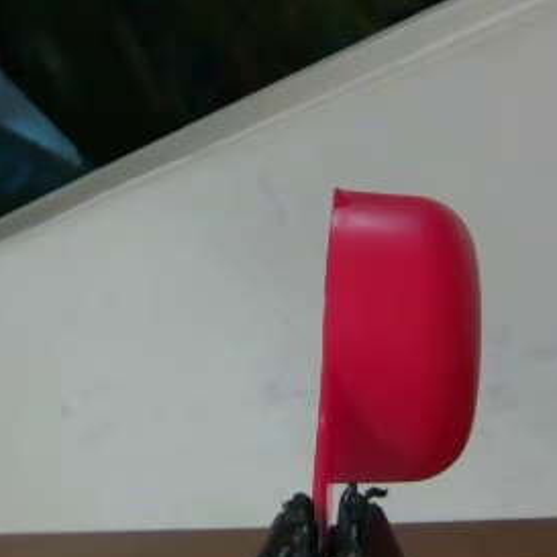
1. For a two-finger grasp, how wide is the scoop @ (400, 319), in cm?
Around 2 cm
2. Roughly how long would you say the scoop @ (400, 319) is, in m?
Around 0.04 m
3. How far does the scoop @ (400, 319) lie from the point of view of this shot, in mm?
Around 94 mm
